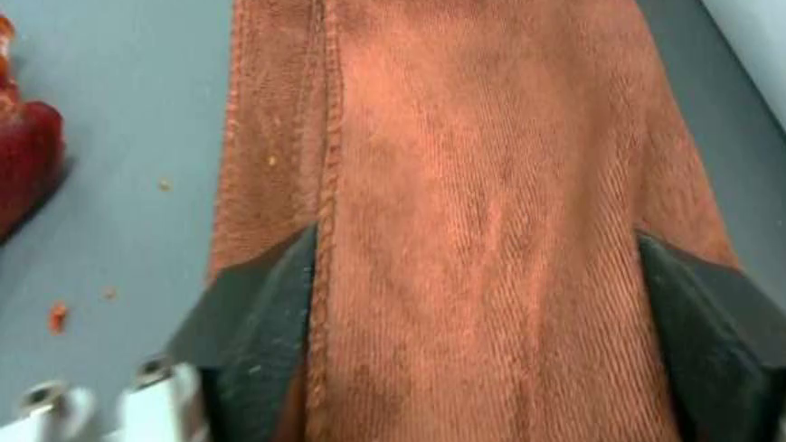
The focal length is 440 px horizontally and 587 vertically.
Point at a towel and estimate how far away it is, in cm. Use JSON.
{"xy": [466, 111], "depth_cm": 15.2}
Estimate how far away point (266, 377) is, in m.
0.09
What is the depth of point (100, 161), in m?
0.14
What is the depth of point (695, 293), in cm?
10.1
